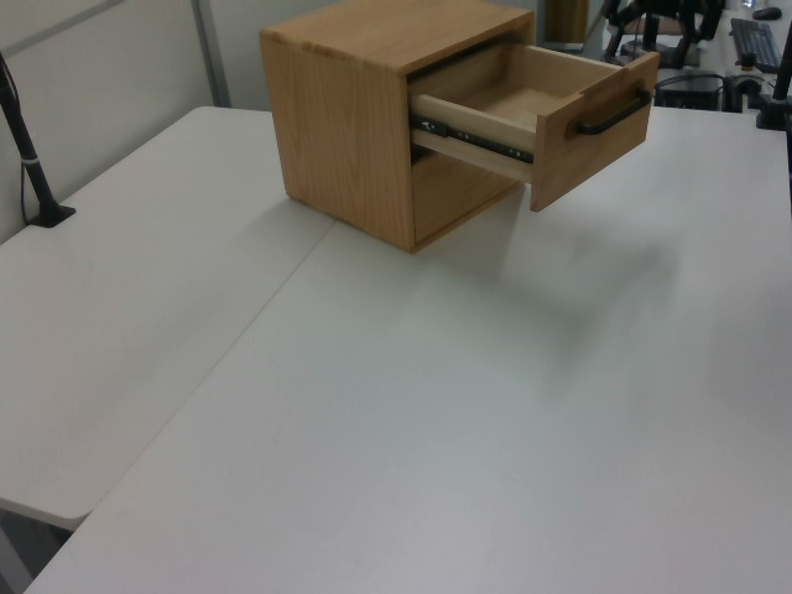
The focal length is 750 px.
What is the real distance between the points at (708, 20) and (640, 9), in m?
0.094
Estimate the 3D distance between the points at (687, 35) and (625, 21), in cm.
8.6
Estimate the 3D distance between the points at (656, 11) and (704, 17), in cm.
7.2
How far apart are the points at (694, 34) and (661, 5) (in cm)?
6.2
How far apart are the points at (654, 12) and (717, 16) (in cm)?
8.2
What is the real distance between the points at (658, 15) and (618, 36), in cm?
5.5
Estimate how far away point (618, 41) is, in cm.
99.3
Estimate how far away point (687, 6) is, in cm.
96.0
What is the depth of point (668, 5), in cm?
96.6
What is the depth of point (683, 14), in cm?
96.7
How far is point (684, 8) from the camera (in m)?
0.961
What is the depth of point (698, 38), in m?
0.995
